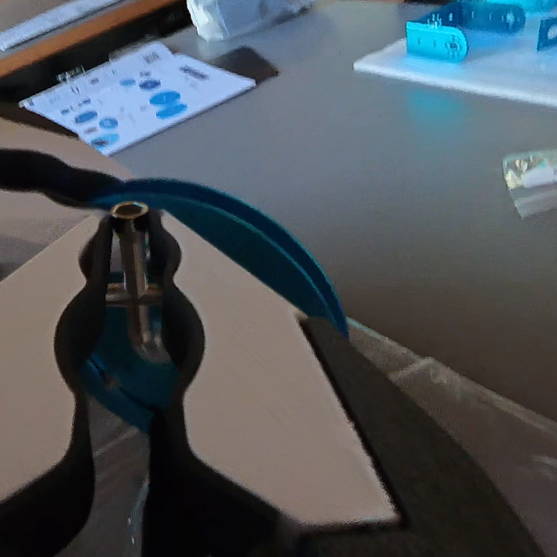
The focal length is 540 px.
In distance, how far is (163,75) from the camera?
2.096 ft

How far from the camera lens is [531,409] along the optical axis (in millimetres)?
232

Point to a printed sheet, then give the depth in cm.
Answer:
(140, 101), 58.7 cm

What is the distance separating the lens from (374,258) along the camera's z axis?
31.4cm

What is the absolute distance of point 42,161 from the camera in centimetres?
18.7

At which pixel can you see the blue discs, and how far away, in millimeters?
(258,239), 164 millimeters

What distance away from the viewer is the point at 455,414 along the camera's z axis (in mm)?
234

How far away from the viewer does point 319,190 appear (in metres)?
0.378
